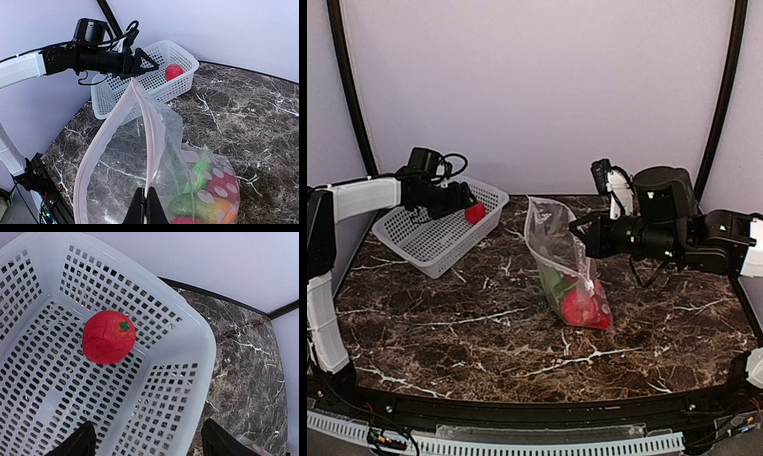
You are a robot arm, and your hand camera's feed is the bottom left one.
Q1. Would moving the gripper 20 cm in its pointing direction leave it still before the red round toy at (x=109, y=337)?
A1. No

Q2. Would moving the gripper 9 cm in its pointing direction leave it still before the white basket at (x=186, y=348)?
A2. Yes

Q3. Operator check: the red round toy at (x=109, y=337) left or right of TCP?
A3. Left

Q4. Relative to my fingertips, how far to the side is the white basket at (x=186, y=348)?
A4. Right 0.048 m

